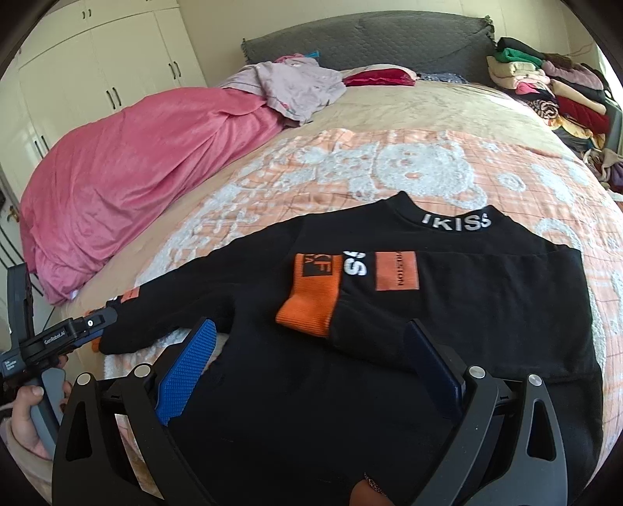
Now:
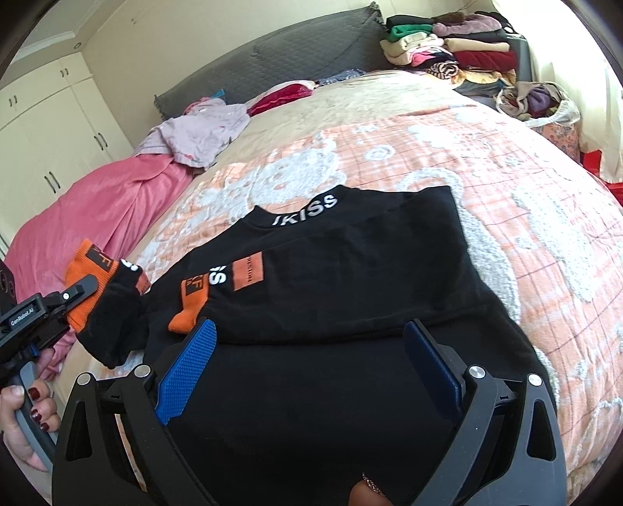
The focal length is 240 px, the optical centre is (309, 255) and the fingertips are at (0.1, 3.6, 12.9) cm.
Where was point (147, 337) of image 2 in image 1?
[231, 319]
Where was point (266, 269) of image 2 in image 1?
[422, 277]
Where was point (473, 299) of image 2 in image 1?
[589, 368]
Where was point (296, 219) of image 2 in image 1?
[450, 226]
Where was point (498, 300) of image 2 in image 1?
[600, 373]
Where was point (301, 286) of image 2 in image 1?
[464, 311]
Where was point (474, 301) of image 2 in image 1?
[589, 369]
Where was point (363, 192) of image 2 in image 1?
[514, 224]
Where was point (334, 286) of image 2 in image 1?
[495, 321]
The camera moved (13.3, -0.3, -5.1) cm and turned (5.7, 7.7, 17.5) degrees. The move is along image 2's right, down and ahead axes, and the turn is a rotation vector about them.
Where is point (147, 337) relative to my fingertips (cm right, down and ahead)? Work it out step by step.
Same point in image 1: (231, 319)
Lens distortion: too large to triangulate
Depth by eye ≈ 25.0 cm
Right of the camera ≈ -21.3 cm
Down from the camera ≈ 10.8 cm
From the fingertips = (right, down, depth) - fingertips = (-21.3, 10.8, 25.0) - (0.1, 3.6, 12.9) = (-21.4, 7.2, 12.1) cm
Between the fingers? no
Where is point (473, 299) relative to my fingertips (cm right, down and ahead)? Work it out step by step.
Same point in image 1: (589, 368)
Lens distortion: too large to triangulate
Depth by eye ≈ 15.3 cm
Right of the camera ≈ 12.8 cm
Down from the camera ≈ 3.4 cm
From the fingertips = (right, down, depth) - fingertips = (12.8, 3.4, 15.3) - (0.1, 3.6, 12.9) = (12.7, -0.2, 2.4) cm
Between the fingers? no
